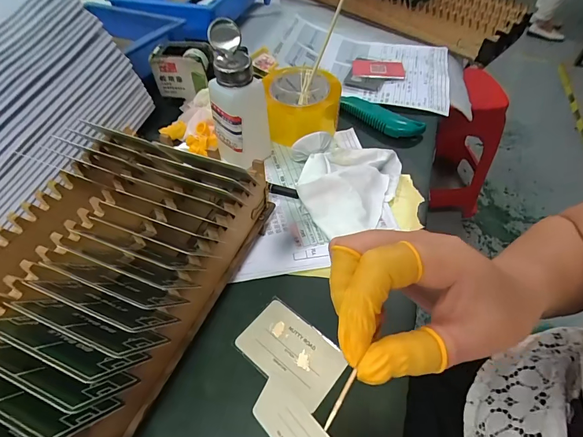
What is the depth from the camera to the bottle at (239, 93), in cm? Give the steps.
Edges: (224, 18), (248, 168)
Real size parallel to the image plane ≈ 17.5 cm
Size in the image = √((248 − 224)² + (168 − 18)²) = 152 px
Focal length ≈ 340 px
Distance = focal length × real size / size in the image = 340 × 17.5 / 152 = 39.1 cm
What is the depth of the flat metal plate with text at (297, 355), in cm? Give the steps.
Edges: (252, 321), (332, 387)
Real size parallel to the image plane ≈ 8.7 cm
Size in the image = √((332 − 252)² + (387 − 321)²) = 104 px
Distance = focal length × real size / size in the image = 340 × 8.7 / 104 = 28.4 cm
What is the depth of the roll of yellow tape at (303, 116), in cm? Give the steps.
Edges: (290, 66), (290, 147)
Real size parallel to the image plane ≈ 10.9 cm
Size in the image = 147 − 66 = 81 px
Distance = focal length × real size / size in the image = 340 × 10.9 / 81 = 45.8 cm
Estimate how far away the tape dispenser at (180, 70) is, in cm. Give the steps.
Edges: (151, 70), (213, 70)
Real size parallel to the image plane ≈ 9.0 cm
Size in the image = 213 − 151 = 62 px
Distance = focal length × real size / size in the image = 340 × 9.0 / 62 = 49.4 cm
